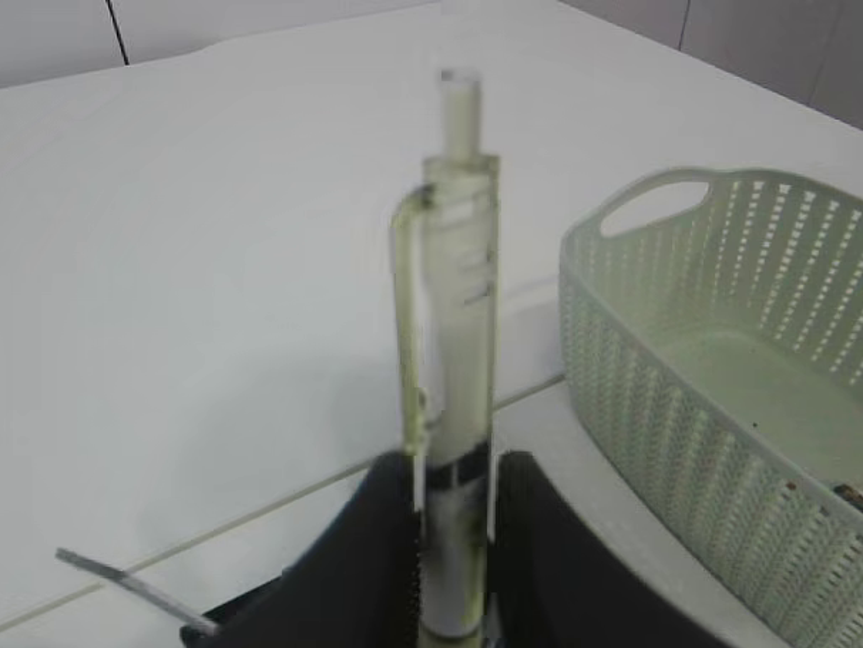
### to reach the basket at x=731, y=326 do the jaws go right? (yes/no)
yes

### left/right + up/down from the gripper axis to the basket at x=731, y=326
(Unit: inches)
right: 6.1, down: 2.8

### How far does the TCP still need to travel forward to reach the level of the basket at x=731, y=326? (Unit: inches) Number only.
10.3

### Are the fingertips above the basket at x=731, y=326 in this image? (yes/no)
no

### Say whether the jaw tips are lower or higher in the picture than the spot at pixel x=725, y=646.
higher

